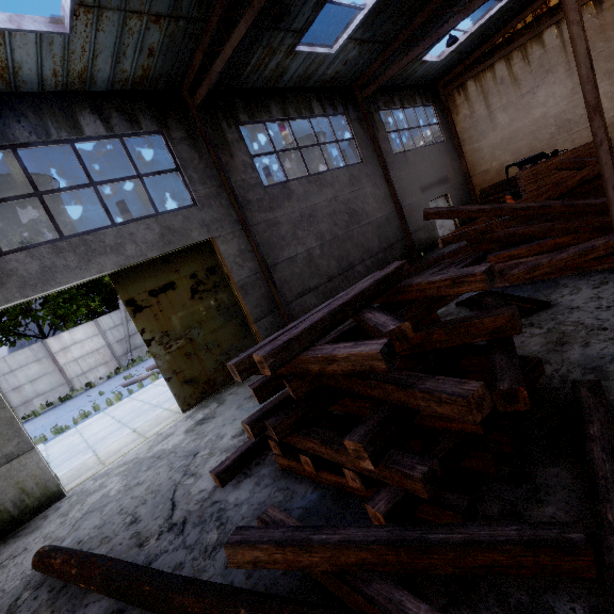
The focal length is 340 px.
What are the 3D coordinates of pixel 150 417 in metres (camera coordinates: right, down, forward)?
(-4.59, 3.25, 9.91)

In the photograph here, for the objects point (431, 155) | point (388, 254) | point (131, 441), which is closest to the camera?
point (131, 441)

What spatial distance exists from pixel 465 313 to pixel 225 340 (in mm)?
6209

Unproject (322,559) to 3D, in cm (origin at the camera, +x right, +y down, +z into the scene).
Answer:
(12, 198, 262)

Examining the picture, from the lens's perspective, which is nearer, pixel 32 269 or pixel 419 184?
pixel 32 269

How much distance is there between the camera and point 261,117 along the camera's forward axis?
36.9ft

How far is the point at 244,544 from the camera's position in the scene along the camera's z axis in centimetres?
280

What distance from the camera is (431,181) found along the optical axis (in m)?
17.8

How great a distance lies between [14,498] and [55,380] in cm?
1705

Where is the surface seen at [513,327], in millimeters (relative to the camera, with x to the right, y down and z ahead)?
(2150, 222, 3561)

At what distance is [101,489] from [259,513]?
422cm

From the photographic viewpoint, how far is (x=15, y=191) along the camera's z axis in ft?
263

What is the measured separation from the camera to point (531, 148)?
1793 cm

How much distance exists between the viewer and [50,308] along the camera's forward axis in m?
22.5

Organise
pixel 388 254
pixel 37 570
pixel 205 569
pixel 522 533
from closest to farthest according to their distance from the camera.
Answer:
pixel 522 533
pixel 205 569
pixel 37 570
pixel 388 254

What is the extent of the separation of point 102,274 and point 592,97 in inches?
361

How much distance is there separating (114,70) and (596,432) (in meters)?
10.7

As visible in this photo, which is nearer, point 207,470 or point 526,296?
point 207,470

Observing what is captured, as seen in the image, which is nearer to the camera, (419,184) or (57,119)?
(57,119)

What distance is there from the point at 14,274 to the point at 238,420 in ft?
17.4

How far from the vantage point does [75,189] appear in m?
7.69

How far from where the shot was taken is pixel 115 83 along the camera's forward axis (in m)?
8.30

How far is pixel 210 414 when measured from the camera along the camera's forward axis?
7.87 m
